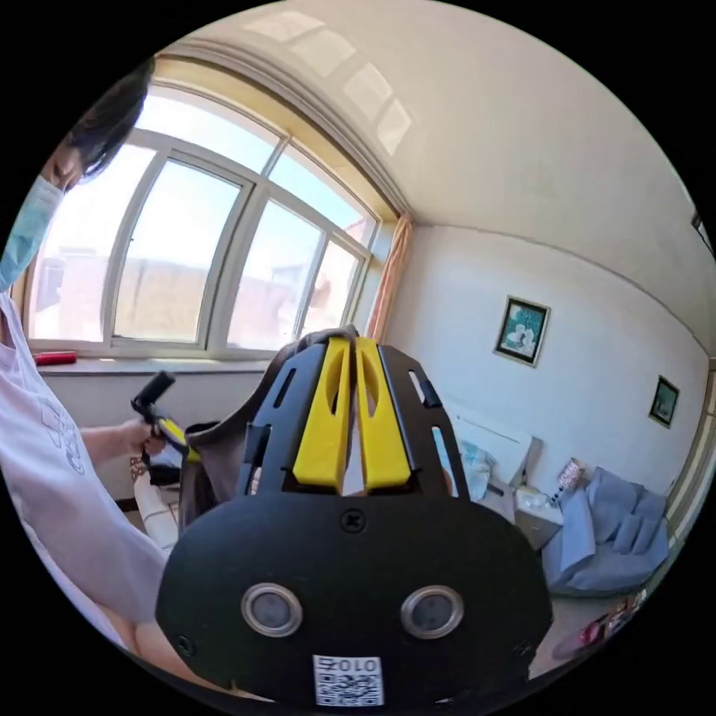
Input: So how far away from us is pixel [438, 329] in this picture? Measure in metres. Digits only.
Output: 2.199
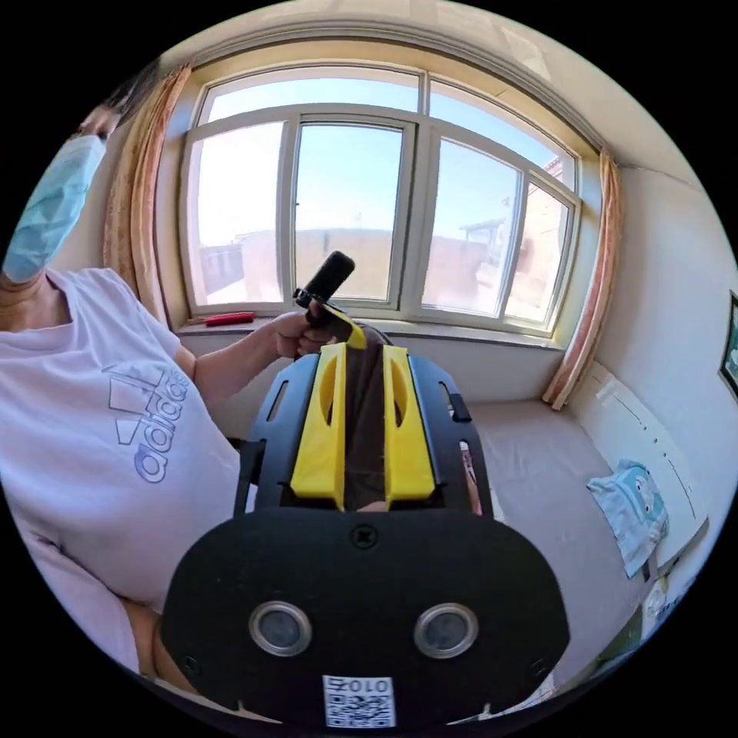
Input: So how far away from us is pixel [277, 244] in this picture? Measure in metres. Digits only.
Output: 1.112
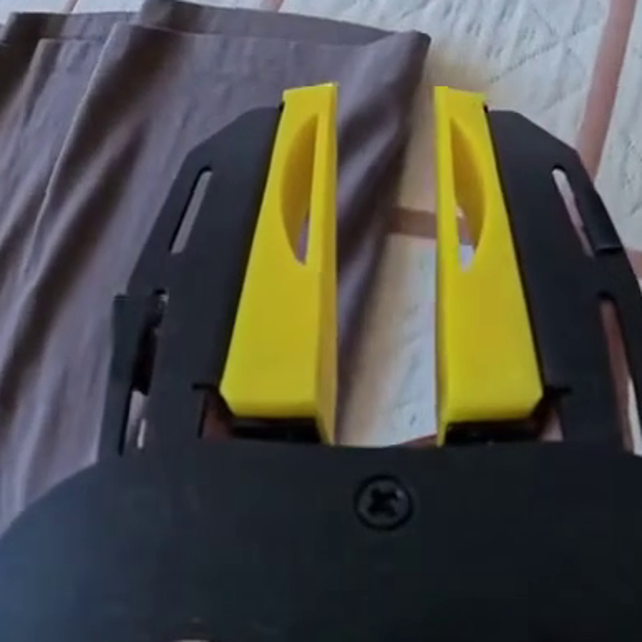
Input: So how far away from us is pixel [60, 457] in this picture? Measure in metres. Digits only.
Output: 0.335
